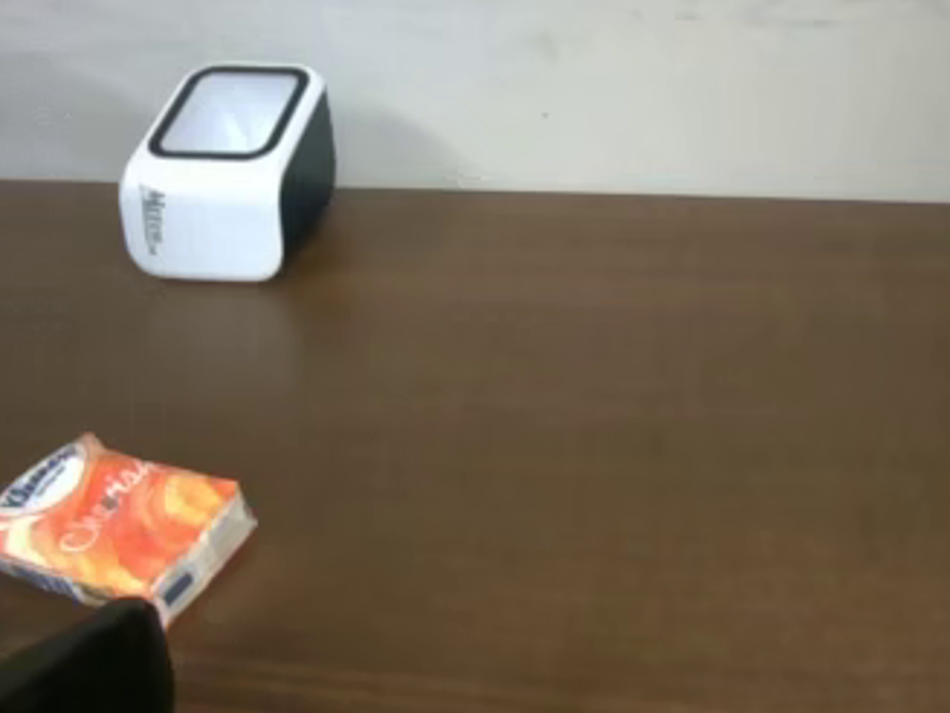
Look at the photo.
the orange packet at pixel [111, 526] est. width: 4.9cm
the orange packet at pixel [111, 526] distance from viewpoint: 31.0cm
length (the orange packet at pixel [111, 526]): 8.0cm
